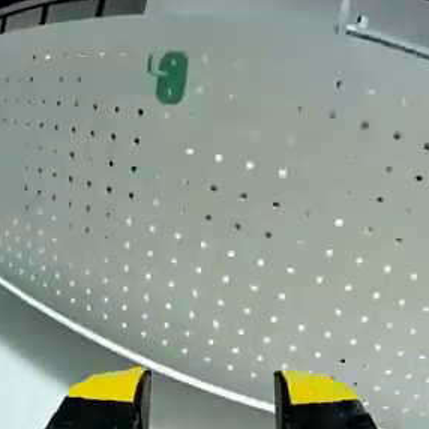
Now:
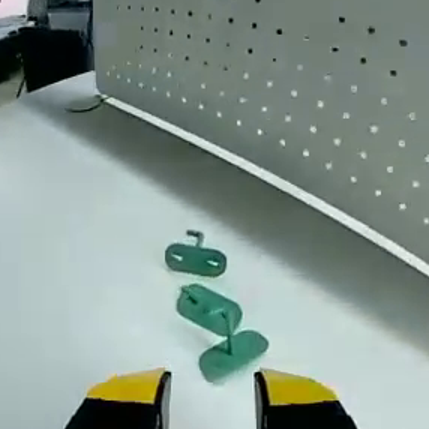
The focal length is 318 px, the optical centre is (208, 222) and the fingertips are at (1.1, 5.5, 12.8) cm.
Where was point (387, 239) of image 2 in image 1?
[259, 400]
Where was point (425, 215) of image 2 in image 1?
[315, 350]
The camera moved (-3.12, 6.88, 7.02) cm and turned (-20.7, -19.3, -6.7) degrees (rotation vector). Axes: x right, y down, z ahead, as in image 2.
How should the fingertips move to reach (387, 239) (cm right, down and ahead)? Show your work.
Match in image 1: (259, 400)
Lens distortion: too large to triangulate
Depth ≈ 26.4 cm
Right of the camera ≈ 16.8 cm
Down from the camera ≈ 1.5 cm
From the fingertips = (right, down, depth) − fingertips = (16.8, 1.5, 26.4) − (1.1, 5.5, 12.8) = (15.7, -4.0, 13.6) cm
If I closed now, would that point be between the fingertips? no
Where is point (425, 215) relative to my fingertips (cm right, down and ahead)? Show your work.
Match in image 1: (315, 350)
Lens distortion: too large to triangulate
Depth ≈ 22.7 cm
Right of the camera ≈ 18.6 cm
Down from the camera ≈ -0.6 cm
From the fingertips = (right, down, depth) − fingertips = (18.6, -0.6, 22.7) − (1.1, 5.5, 12.8) = (17.5, -6.1, 9.9) cm
If I closed now, would that point be between the fingertips? no
